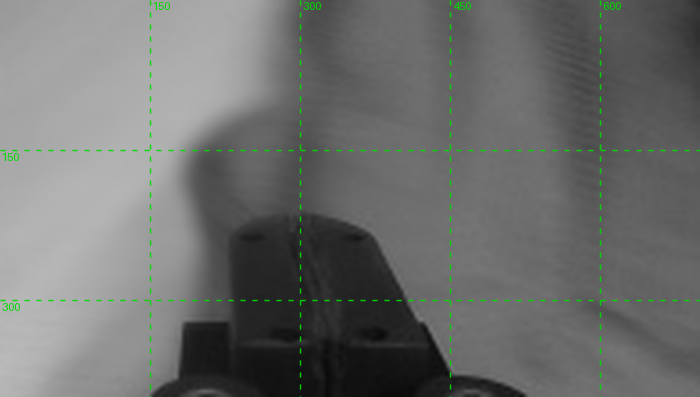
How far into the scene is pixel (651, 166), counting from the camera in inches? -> 8.0 in.
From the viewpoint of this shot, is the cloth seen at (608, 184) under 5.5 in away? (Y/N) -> N.
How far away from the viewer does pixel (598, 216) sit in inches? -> 7.6 in.
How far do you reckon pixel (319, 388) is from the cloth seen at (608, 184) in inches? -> 5.3 in.
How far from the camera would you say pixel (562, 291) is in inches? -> 7.1 in.
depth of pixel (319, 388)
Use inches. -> 3.2 in.
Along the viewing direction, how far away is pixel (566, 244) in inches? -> 7.4 in.
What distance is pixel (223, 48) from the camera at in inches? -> 7.8 in.
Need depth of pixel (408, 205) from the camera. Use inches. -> 7.2 in.
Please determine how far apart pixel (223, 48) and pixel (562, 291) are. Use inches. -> 3.9 in.
